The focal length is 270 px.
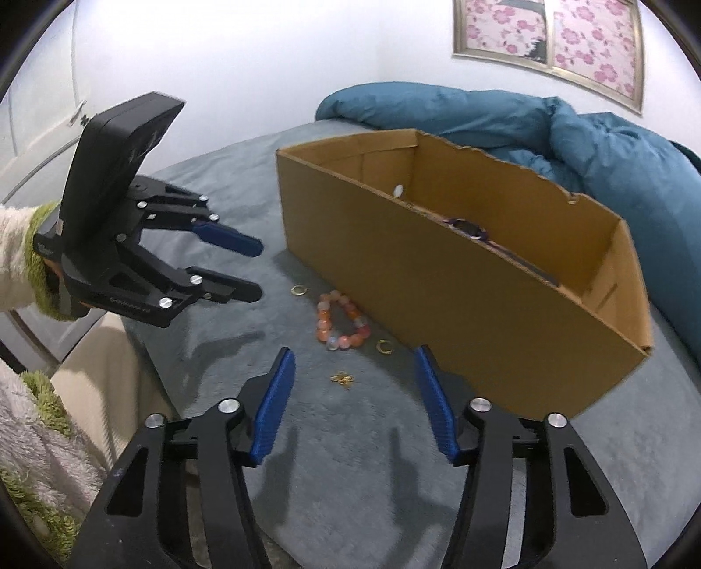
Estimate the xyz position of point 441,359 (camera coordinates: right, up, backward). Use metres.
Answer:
(0.056, -0.048, -0.171)

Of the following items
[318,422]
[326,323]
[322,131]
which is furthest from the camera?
[322,131]

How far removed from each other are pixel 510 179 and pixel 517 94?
460 mm

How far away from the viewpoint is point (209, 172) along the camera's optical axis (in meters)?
0.468

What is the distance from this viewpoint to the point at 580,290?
0.238m

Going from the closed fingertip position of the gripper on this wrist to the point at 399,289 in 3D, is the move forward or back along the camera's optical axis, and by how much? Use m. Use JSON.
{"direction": "forward", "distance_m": 0.039}

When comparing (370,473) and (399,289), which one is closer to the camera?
(370,473)

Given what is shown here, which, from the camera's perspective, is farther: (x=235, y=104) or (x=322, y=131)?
(x=235, y=104)

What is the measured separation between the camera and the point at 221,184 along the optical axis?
0.418 metres

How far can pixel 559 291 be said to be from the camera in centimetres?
8.7

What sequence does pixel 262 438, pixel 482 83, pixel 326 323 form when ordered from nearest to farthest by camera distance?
pixel 262 438 < pixel 326 323 < pixel 482 83

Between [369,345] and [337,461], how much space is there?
0.294 ft

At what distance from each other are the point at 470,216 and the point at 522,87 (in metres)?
1.698

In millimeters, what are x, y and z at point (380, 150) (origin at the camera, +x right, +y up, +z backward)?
(28, 168, -297)

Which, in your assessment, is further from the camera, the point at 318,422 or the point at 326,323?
the point at 326,323

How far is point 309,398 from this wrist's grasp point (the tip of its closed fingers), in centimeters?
5.9

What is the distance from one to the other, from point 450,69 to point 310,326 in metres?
2.054

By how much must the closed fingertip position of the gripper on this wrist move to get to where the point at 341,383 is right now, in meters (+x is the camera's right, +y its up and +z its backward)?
(-0.012, -0.028, -0.044)

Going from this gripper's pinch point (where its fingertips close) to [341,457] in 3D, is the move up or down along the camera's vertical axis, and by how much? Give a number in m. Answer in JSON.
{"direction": "down", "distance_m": 0.063}

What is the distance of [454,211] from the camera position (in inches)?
13.21

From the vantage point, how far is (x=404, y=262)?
6.01 inches

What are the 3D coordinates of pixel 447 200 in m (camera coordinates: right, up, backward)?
(0.121, 0.118, -0.336)

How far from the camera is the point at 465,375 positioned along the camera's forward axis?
0.160 meters

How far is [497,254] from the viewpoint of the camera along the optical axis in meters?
0.103

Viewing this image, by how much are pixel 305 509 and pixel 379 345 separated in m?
0.128

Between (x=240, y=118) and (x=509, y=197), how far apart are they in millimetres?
1525

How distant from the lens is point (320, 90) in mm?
1446
